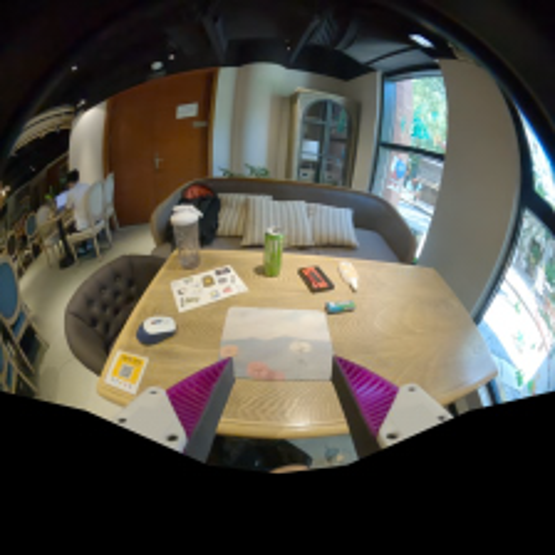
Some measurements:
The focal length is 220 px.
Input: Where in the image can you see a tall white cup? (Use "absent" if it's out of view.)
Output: (x=184, y=234)
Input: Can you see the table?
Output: yes
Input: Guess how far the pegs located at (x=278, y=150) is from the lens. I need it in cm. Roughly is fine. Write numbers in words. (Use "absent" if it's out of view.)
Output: absent
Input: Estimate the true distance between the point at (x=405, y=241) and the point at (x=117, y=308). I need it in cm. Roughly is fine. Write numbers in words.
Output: one hundred seventy-two centimetres
